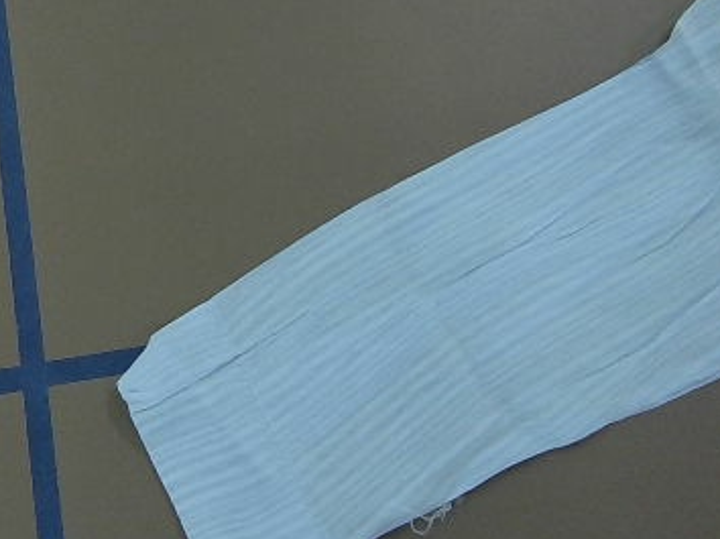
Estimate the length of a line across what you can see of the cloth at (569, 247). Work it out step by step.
Real size ≈ 13.1 cm
Edge pixels: (494, 137), (672, 398)
Size in pixels = √((672 − 494)² + (398 − 137)²) = 316 px
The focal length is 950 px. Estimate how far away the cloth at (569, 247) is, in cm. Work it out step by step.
Distance from the camera = focal length × real size ÷ size in pixels = 950 × 13.1 ÷ 316 = 39.4 cm
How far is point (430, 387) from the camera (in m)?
0.388
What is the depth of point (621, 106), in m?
0.426
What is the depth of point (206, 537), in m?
0.370
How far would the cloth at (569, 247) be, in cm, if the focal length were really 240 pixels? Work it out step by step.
Distance from the camera = focal length × real size ÷ size in pixels = 240 × 13.1 ÷ 316 = 9.9 cm
